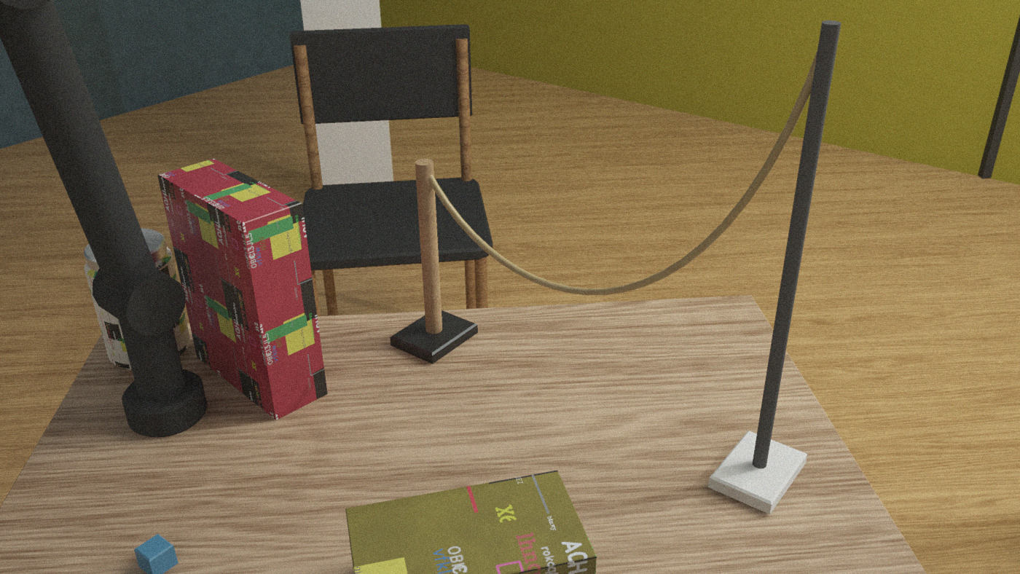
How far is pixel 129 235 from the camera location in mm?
799

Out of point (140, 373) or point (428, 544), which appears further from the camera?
point (140, 373)

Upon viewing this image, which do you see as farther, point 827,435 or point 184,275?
point 184,275

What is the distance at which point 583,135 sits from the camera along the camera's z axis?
3927mm

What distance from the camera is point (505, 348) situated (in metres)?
1.022

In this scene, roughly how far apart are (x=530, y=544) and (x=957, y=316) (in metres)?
2.307

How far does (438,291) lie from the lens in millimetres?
1000

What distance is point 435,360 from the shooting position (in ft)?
3.265

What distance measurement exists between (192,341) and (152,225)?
233.0 centimetres

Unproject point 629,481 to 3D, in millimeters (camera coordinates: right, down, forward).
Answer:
(110, 179, 827)

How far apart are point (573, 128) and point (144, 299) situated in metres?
3.327

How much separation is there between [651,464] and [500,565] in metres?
0.244

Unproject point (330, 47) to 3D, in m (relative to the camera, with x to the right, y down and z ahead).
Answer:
(-0.423, -0.563, 2.122)

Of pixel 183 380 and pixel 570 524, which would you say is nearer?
pixel 570 524

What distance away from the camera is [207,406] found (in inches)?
36.49

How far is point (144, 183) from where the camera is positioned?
3.505 metres

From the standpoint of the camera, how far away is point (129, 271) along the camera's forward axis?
0.811 m

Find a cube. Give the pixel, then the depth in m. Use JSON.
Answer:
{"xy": [156, 555], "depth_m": 0.724}
